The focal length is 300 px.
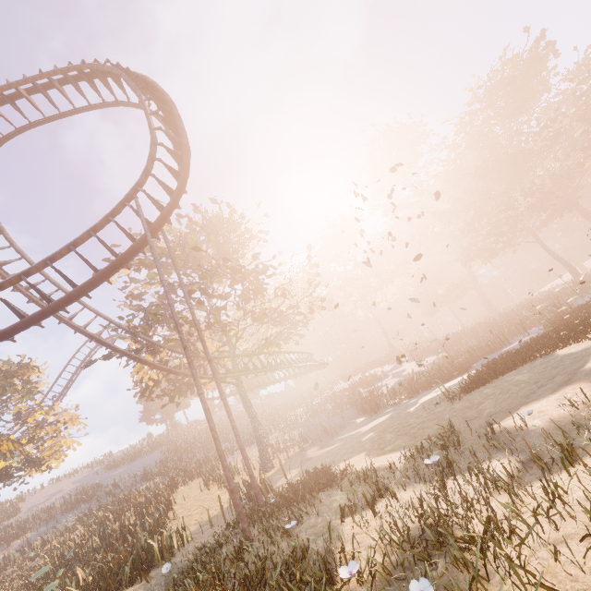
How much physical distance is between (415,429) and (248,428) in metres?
29.7

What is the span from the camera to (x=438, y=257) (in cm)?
6844

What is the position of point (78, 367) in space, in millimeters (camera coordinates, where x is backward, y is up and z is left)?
(-39688, -9736, 29208)

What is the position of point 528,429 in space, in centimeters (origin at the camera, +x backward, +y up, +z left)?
(-644, -293, -508)

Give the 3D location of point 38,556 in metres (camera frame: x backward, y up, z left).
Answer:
(-21.64, -19.10, 18.83)

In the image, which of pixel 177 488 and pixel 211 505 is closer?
pixel 211 505

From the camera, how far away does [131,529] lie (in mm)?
17641

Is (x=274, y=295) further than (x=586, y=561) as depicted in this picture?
Yes

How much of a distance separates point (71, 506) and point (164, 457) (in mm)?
9875

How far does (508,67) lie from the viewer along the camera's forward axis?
164 ft

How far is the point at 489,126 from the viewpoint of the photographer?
48.2m

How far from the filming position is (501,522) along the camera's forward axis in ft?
11.7

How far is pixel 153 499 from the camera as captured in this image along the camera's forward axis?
20484 mm

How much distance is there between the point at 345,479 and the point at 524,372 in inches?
272

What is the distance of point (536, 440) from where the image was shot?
5.37 metres

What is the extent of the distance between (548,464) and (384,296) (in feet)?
179

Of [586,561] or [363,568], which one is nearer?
[586,561]

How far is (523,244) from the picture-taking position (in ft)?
207

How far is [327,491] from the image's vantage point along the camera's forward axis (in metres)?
7.85

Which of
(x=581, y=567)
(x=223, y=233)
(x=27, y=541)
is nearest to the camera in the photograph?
(x=581, y=567)

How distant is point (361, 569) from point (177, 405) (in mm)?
22029

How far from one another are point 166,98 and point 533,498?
17910 millimetres

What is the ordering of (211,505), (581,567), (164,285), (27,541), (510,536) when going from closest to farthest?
1. (581,567)
2. (510,536)
3. (164,285)
4. (211,505)
5. (27,541)
